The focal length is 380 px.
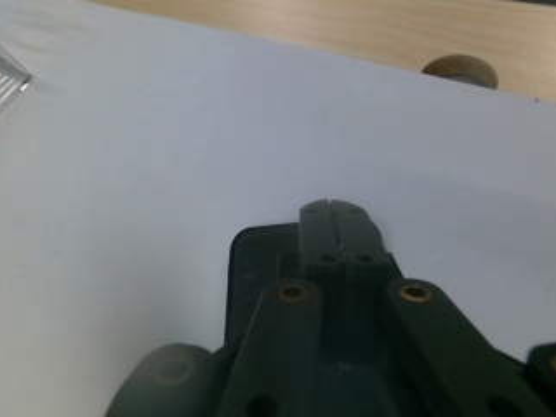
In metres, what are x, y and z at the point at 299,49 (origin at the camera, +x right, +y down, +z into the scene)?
(0.016, -0.112, 0.265)

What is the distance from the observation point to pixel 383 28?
0.927 feet

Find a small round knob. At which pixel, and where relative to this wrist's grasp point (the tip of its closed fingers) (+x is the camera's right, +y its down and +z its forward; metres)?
(459,72), offset (0.108, -0.098, 0.135)

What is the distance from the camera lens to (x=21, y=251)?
0.246 m

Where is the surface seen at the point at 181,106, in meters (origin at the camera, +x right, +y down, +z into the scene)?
(-0.067, -0.071, 0.268)

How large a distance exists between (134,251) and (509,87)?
9.94 inches

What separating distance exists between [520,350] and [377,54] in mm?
211

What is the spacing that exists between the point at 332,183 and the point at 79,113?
0.206 metres

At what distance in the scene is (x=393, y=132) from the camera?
0.215m

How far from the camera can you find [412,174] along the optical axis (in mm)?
201

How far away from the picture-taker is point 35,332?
0.217 metres

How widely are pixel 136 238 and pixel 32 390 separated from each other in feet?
0.303

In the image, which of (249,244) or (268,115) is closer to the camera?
(249,244)

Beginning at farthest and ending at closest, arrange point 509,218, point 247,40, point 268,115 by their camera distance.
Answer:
point 247,40 → point 268,115 → point 509,218

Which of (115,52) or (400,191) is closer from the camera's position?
(400,191)

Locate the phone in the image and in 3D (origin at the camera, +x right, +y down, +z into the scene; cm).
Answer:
[254, 261], at (-1.2, 2.7, 19.5)

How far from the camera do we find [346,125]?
22.6cm

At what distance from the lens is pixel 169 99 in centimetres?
27.5

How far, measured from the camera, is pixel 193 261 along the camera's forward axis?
0.212 meters
